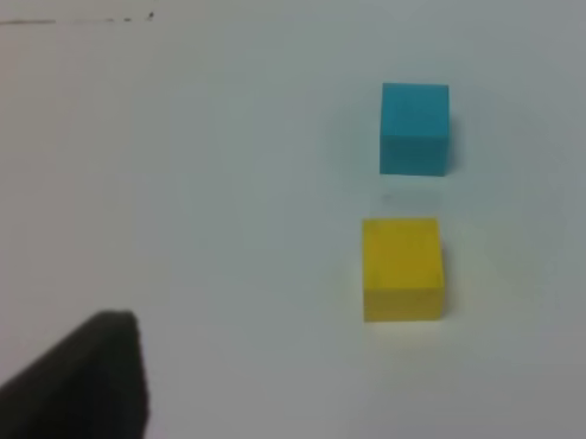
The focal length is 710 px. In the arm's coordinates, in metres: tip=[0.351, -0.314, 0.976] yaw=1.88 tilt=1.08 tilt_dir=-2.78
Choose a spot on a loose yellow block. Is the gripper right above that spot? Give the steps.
Loose yellow block: at (403, 267)
Going straight down, the gripper lands: below the image
Offset right in the image ≈ 0.001 m
Offset up in the image ≈ 0.132 m
Image right, in the arm's axes = (cos(yaw), sin(yaw)) = (cos(1.88), sin(1.88)) = (-0.304, 0.953)
Image up, in the arm's axes = (-sin(yaw), cos(yaw)) = (-0.953, -0.304)
Move = offset right × image right + offset up × image up = 0.001 × (-0.304, 0.953) + 0.132 × (-0.953, -0.304) = (-0.126, -0.039) m
New position = tip + move = (0.351, -0.314) + (-0.126, -0.039) = (0.225, -0.353) m
Length of the move = √((-0.126)² + (-0.039)²) = 0.132 m
Lined up (within 0.02 m)? 0.132 ≥ 0.02, so no
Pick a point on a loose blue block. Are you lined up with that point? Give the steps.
Loose blue block: at (415, 126)
Going straight down, the gripper lands: below the image
Offset right in the image ≈ 0.012 m
Offset up in the image ≈ 0.222 m
Image right, in the arm's axes = (cos(yaw), sin(yaw)) = (cos(1.88), sin(1.88)) = (-0.304, 0.953)
Image up, in the arm's axes = (-sin(yaw), cos(yaw)) = (-0.953, -0.304)
Move = offset right × image right + offset up × image up = 0.012 × (-0.304, 0.953) + 0.222 × (-0.953, -0.304) = (-0.215, -0.056) m
New position = tip + move = (0.351, -0.314) + (-0.215, -0.056) = (0.136, -0.370) m
Length of the move = √((-0.215)² + (-0.056)²) = 0.222 m
Lined up (within 0.02 m)? 0.222 ≥ 0.02, so no
